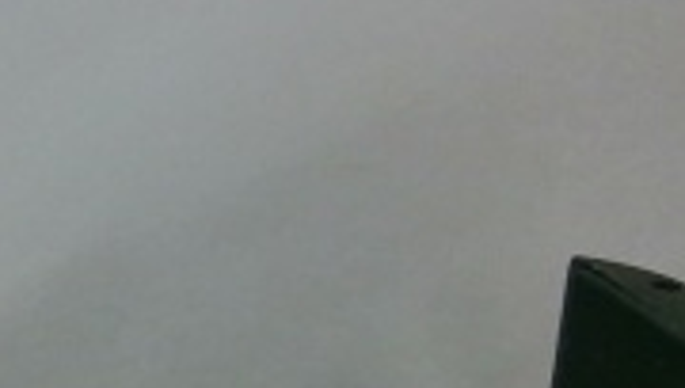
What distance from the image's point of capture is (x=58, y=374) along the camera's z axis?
0.154m

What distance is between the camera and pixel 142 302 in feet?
0.527

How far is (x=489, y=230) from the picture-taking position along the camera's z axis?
0.163m

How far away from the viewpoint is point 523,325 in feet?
0.499

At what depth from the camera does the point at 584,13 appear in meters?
0.189

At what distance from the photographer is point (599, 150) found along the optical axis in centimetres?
17.0

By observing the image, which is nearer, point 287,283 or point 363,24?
point 287,283

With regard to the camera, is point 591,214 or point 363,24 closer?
point 591,214

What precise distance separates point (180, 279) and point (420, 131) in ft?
0.190

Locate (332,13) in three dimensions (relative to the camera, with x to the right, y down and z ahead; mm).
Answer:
(-3, -42, 197)

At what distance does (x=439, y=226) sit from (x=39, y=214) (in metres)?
0.085

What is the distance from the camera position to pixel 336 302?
157 millimetres

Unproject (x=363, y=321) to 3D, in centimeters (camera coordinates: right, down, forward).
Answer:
(0.3, 2.4, 15.5)

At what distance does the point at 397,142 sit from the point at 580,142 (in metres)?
0.035

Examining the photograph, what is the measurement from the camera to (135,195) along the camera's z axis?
0.573ft

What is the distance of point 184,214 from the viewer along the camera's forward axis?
0.561 ft

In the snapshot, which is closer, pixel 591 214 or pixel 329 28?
pixel 591 214

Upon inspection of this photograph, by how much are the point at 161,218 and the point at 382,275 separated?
48 mm

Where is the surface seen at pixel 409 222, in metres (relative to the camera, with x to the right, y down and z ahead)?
(0.012, 0.006, 0.165)

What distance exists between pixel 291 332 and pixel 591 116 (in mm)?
74

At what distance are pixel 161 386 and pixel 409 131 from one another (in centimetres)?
7.3
